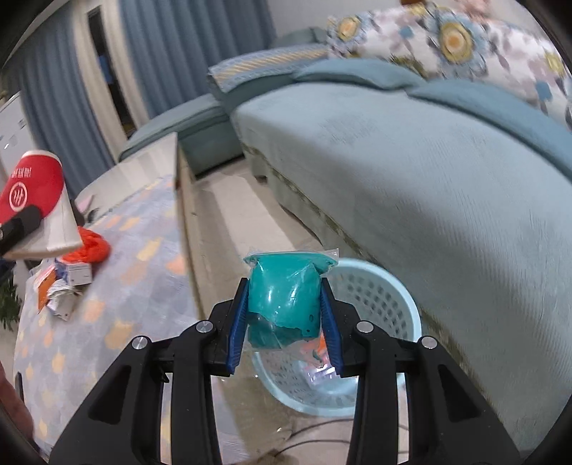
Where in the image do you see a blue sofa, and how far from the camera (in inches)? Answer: column 429, row 179, 10.3 inches
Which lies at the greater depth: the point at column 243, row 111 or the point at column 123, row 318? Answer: the point at column 243, row 111
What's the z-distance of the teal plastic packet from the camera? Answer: Somewhere near 4.0 inches.
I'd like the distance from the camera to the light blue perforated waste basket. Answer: Looks like 14.0 inches.
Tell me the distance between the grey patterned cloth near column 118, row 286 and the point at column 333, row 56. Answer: Straight line: 50.8 inches.
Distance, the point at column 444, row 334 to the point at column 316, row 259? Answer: Somewhere around 14.2 inches.
